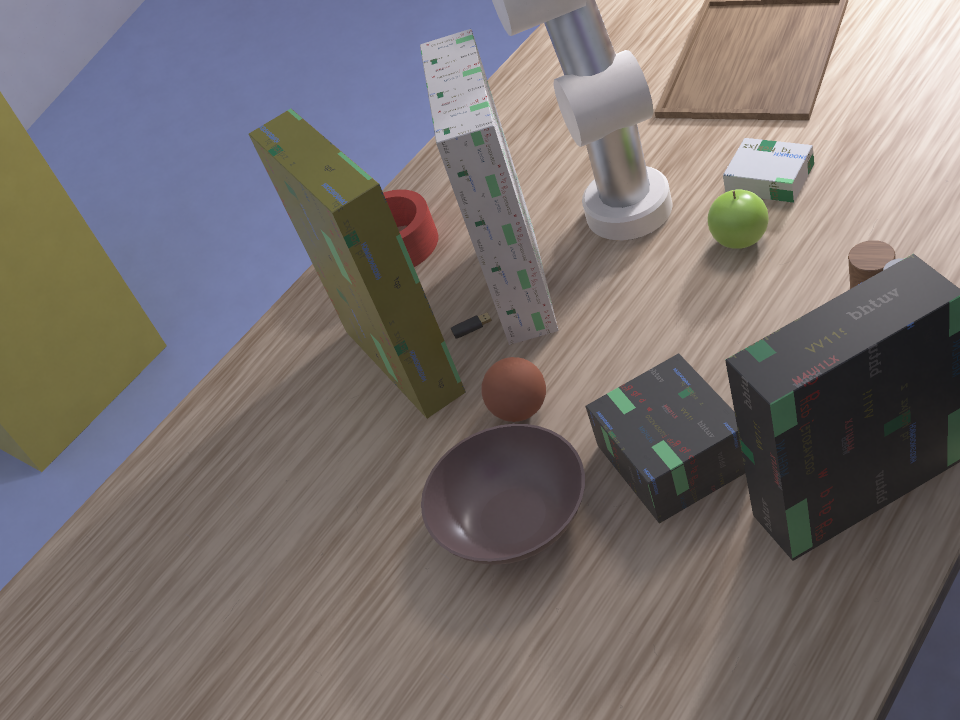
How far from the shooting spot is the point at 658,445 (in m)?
1.103

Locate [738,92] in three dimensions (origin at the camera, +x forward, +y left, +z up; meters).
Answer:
(1.530, -0.329, 0.340)

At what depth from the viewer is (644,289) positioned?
4.391ft

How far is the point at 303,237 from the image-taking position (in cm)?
129.3

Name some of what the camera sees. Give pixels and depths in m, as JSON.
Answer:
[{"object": "box", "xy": [668, 437], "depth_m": 1.107}]

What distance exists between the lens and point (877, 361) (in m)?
0.935

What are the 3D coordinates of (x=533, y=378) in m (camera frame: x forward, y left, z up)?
(1.217, -0.054, -0.019)

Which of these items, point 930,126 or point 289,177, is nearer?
point 289,177

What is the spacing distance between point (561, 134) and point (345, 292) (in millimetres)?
453

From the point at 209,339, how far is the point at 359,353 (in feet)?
4.319

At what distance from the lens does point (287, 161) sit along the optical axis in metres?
1.163

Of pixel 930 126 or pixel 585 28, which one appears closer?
pixel 585 28

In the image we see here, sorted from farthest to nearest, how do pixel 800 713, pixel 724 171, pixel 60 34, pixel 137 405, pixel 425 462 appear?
1. pixel 60 34
2. pixel 137 405
3. pixel 724 171
4. pixel 425 462
5. pixel 800 713

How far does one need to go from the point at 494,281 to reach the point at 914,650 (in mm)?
546

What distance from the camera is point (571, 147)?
1550mm

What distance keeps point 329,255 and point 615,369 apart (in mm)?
321

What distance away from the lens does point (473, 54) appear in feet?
4.025

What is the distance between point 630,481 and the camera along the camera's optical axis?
1.144 m
